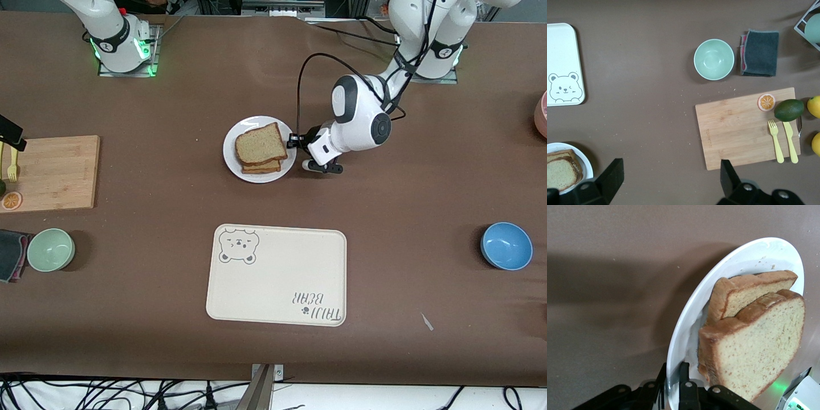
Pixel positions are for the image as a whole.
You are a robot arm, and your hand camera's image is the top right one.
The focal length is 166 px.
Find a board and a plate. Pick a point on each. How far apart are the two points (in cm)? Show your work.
Board: at (739, 128), depth ≈ 56.2 cm
Plate: at (588, 166), depth ≈ 58.2 cm
Difference across the image ≈ 54.8 cm
Depth difference = 58.2 - 56.2 = 2.0 cm
Straight-line distance = √(difference across the image² + depth difference²) = √(54.8² + 2.0²) = 54.8 cm
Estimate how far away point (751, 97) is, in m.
0.548
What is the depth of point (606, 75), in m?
0.564
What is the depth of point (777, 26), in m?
0.527
